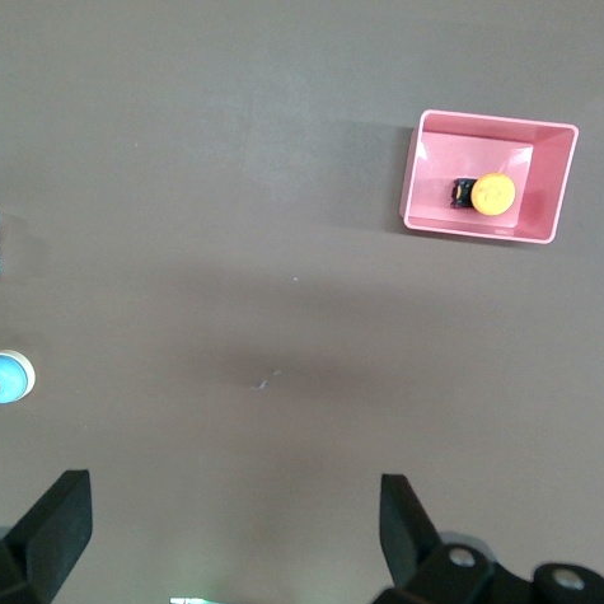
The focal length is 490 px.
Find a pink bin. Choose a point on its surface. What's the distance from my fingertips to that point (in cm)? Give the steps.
Where the fingertips would meet: at (240, 486), depth ≈ 16.4 cm
Pink bin: at (422, 215), depth ≈ 53.8 cm
Forward = object depth − fingertip depth = 53.8 − 16.4 = 37.4 cm
Right of the fingertips ≈ 17.5 cm
Down from the fingertips ≈ -16.0 cm
Straight-line distance = √(forward² + right² + down²) = √(37.4² + 17.5² + (-16.0)²) = 44.3 cm
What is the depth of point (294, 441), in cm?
61.0
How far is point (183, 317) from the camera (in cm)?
58.1
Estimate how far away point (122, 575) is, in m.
0.672
